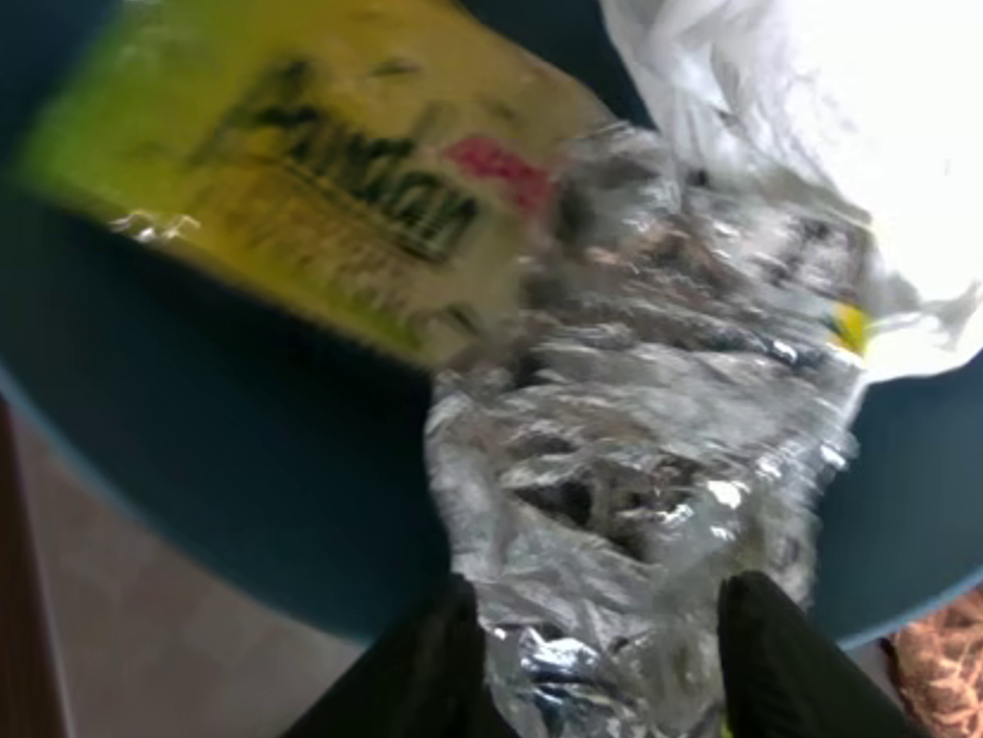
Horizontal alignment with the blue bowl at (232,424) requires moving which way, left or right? left
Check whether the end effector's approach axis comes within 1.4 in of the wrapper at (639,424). yes
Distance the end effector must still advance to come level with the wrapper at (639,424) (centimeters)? 2
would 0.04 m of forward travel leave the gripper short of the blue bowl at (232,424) no
